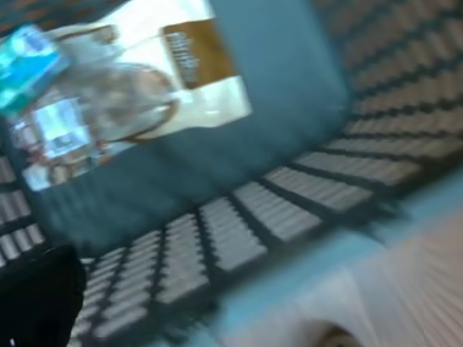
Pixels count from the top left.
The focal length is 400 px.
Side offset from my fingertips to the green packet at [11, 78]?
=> 9.1 inches to the left.
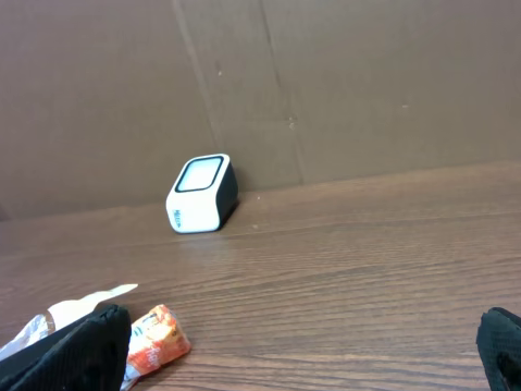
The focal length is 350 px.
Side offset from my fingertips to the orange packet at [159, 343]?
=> 5.4 inches to the left.
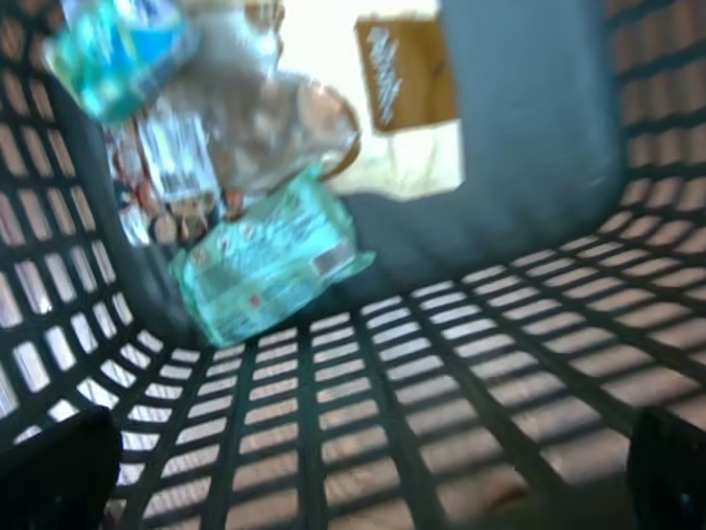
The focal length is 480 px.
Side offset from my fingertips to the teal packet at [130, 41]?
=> 4.7 inches to the left.
